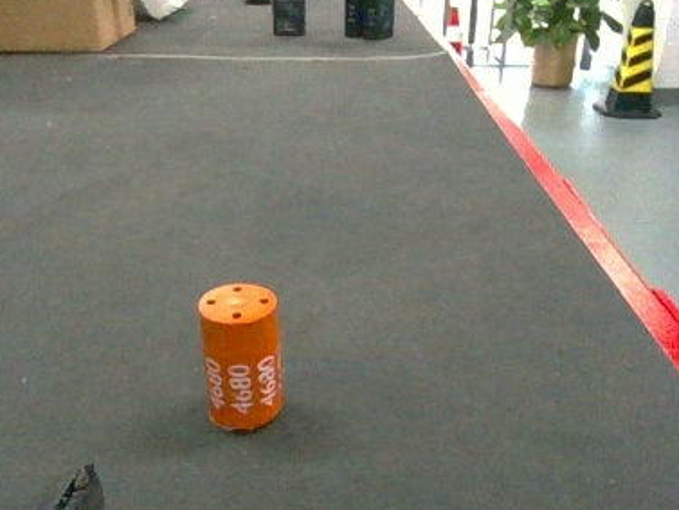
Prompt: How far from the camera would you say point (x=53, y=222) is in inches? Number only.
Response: 28.0

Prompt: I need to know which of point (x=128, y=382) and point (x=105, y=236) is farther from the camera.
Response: point (x=105, y=236)

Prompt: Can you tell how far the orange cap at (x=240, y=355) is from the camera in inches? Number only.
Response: 15.5

